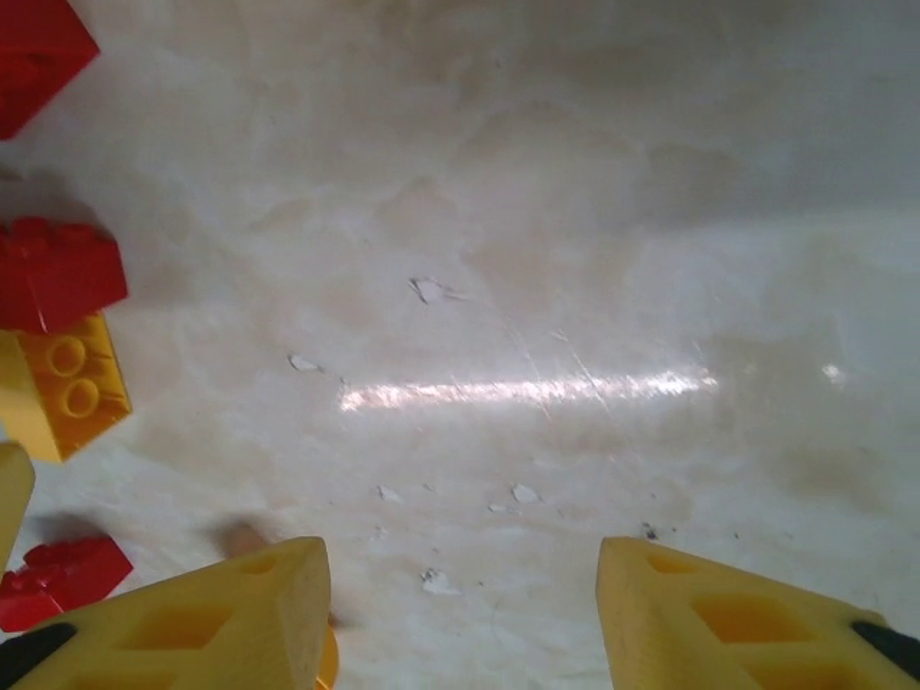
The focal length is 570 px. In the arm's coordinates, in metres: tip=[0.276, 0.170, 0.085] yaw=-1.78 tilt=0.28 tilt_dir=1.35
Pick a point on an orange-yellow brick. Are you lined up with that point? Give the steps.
Orange-yellow brick: at (62, 387)
Going straight down, the gripper lands at: (535, 362)
Error right in the picture ≈ -0.148 m
Error up in the picture ≈ -0.016 m
Picture right, in the arm's axes = (cos(yaw), sin(yaw)) = (cos(-1.78), sin(-1.78)) = (-0.208, -0.978)
Picture up, in the arm's axes = (-sin(yaw), cos(yaw)) = (0.978, -0.208)
Move = error right × picture right + error up × picture up = -0.148 × (-0.208, -0.978) + (-0.016) × (0.978, -0.208) = (0.015, 0.148) m
New position = tip + move = (0.276, 0.170) + (0.015, 0.148) = (0.291, 0.318) m
Length of the move = √(0.015² + 0.148²) = 0.149 m
Lined up (within 0.02 m)? 0.149 ≥ 0.02, so no
